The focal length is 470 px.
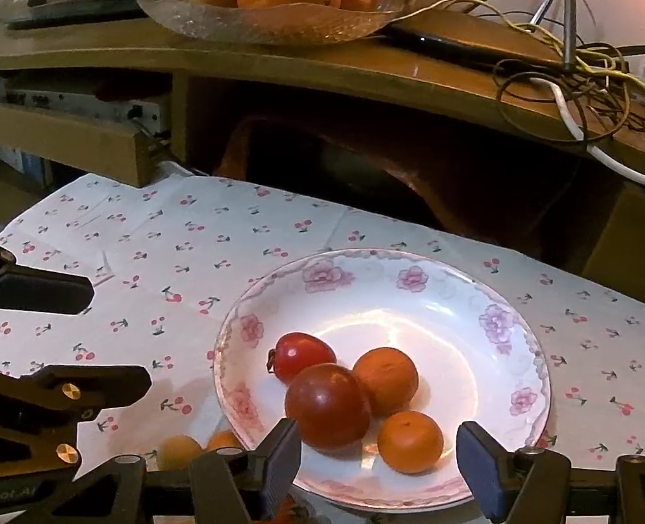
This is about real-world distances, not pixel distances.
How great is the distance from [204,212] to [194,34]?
0.514 ft

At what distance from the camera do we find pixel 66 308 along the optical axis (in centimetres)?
18.4

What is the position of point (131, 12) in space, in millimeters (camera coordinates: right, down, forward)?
(-270, -348, 545)

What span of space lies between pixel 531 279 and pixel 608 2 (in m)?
0.472

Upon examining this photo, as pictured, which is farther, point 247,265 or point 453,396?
point 247,265

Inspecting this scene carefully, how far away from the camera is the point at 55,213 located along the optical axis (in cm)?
38.6

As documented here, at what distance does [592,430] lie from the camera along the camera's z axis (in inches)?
9.19

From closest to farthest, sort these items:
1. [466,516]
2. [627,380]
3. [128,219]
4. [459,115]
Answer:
[466,516]
[627,380]
[459,115]
[128,219]

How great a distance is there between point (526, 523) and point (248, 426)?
166 mm

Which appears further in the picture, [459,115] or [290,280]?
[459,115]

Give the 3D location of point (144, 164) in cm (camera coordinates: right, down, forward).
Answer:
(-17.2, -9.6, 42.4)

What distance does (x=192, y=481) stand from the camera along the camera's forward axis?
0.080 metres

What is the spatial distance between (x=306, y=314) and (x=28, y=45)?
0.495m

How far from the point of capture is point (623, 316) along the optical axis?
1.043 ft

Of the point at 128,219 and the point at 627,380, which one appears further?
the point at 128,219

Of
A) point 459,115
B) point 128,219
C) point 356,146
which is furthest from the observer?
point 356,146

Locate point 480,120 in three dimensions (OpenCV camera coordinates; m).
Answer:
(0.114, -0.108, 0.324)

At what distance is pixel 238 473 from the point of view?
91 millimetres

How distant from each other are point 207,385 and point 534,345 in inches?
7.48

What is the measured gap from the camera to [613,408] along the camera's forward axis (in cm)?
24.6

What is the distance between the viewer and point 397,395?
22.5 centimetres

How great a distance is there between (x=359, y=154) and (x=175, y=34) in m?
0.221

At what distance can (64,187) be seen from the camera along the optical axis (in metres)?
0.429
